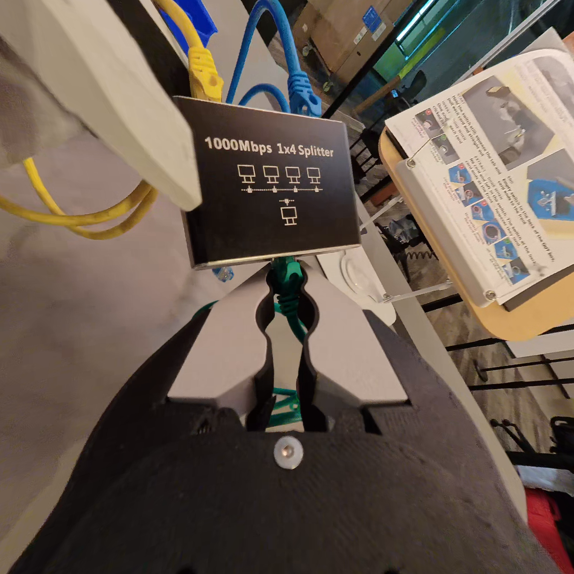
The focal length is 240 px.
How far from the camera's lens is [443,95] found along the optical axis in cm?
33.0

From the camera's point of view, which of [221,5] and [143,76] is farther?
[221,5]

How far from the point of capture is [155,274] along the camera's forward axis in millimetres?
230

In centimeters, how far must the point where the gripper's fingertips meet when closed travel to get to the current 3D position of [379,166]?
396.7

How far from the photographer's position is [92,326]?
0.608 ft

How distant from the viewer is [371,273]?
499 mm

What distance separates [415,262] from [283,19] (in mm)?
3120

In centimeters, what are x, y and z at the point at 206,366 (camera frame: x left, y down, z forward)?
(2.4, 2.4, 7.2)

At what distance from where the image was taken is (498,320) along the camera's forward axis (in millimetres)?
306

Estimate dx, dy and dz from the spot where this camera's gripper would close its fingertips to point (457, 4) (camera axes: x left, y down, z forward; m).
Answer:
(-2.561, -4.228, 3.458)

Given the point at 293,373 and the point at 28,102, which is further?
the point at 293,373

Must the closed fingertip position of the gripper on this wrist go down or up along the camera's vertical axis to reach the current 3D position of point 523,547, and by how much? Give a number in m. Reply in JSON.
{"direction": "down", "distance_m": 0.060}

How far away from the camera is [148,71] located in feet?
0.215

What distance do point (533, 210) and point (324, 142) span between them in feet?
1.201

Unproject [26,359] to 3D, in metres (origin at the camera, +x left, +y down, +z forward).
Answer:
(0.170, 0.047, 0.157)

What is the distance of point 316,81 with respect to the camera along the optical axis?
3164 mm

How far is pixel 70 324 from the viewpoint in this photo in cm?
17.8

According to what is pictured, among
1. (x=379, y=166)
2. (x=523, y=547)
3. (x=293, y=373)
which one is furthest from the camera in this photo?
(x=379, y=166)

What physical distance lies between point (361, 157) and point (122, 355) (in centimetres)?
359.2

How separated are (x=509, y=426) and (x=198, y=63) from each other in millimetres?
3776

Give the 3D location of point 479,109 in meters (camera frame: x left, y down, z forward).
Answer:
(-0.261, -0.241, 0.327)

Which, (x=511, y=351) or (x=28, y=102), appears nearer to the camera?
(x=28, y=102)

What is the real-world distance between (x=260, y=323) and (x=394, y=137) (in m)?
0.352

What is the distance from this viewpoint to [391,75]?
4.344 meters

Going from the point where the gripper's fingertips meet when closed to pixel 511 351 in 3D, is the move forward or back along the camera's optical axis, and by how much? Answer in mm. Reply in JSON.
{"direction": "forward", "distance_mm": 3656}

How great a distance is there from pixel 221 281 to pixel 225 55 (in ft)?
1.714

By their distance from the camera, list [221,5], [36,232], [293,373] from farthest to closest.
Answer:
[221,5] > [293,373] > [36,232]
